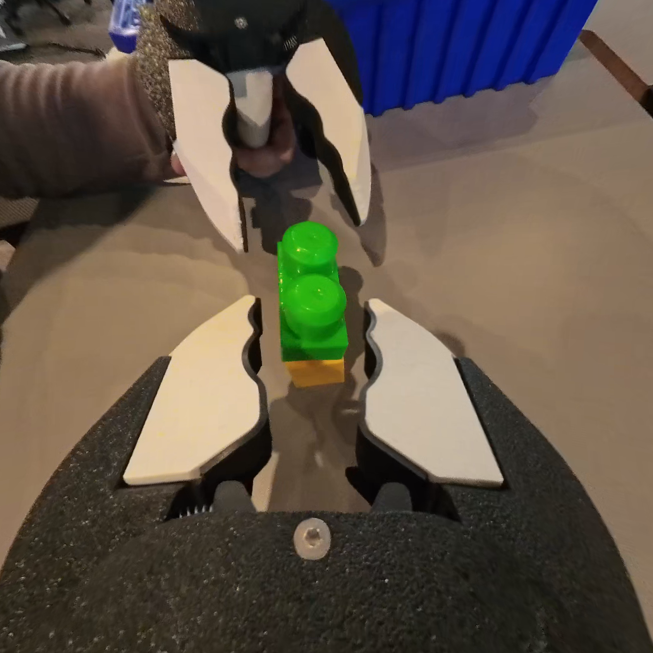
please estimate depth for the spot at (644,351)
Use a full sentence.

Along the camera's viewing axis, the spot at (644,351) is 7.8 inches out.

please estimate depth for the spot at (288,354)
Use a full sentence.

Along the camera's viewing axis, the spot at (288,354) is 5.9 inches out.

please estimate depth for the spot at (143,157)
Use a full sentence.

Along the camera's viewing axis, the spot at (143,157) is 10.1 inches out.

please estimate depth for the spot at (246,103)
Use a full sentence.

Along the camera's viewing axis, the spot at (246,103) is 7.0 inches out.

please estimate depth for the spot at (164,50)
Use a full sentence.

Along the camera's viewing axis, the spot at (164,50) is 5.6 inches out.

